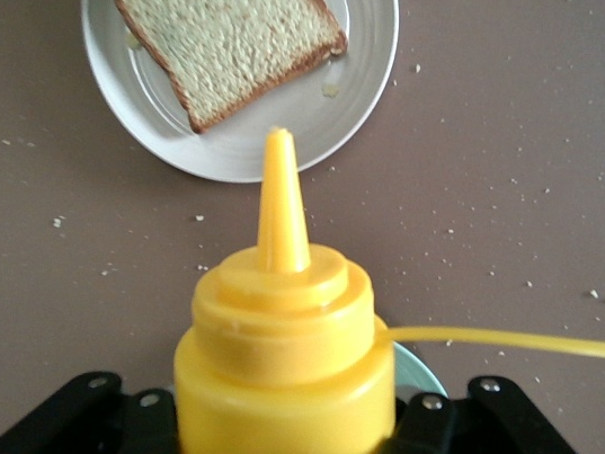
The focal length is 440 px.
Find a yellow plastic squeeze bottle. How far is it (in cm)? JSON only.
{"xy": [284, 367], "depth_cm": 8.4}
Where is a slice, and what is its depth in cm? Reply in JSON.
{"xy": [220, 2], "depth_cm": 26.4}
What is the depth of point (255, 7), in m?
0.265
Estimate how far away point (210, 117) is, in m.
0.282
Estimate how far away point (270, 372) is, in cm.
8.4
